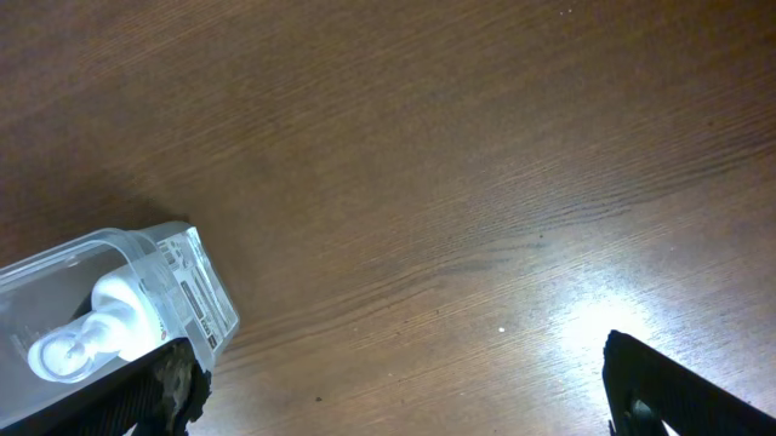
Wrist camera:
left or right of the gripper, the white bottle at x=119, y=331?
Easy: left.
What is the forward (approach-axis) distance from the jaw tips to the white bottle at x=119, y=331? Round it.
12 cm forward.
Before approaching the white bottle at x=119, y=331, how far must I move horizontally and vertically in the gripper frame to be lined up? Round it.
You'd move 17 cm left and 9 cm down.
